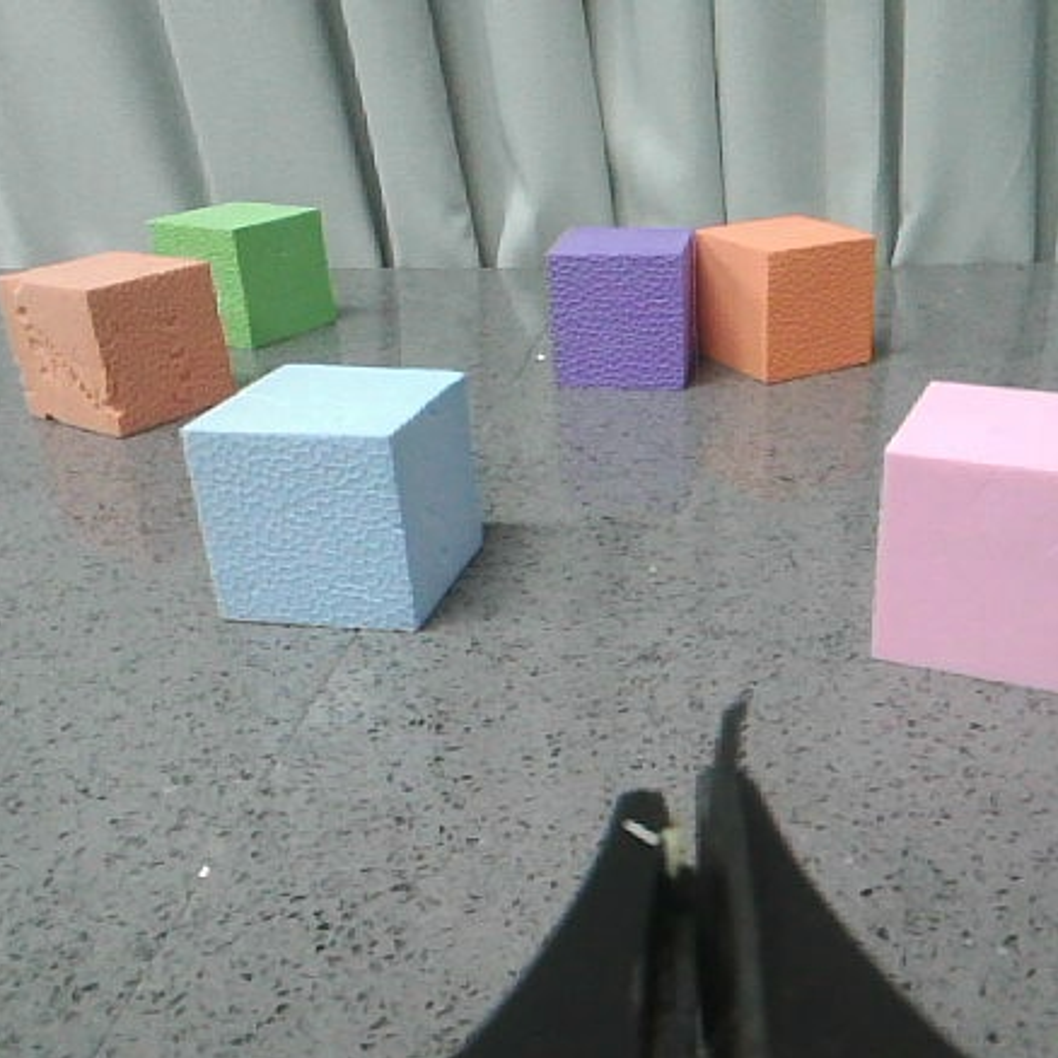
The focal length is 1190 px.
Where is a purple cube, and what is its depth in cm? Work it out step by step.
Pixel: (619, 278)
Endpoints: (551, 307), (692, 307)
Span in pixels = 692 - 551 = 141 px
True span ≈ 6.2 cm
Distance from the camera = focal length · true span / span in pixels = 1190 · 6.2 / 141 = 52.3 cm
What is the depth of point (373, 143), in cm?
73.6
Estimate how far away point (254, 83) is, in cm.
72.2
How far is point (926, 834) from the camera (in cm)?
25.2
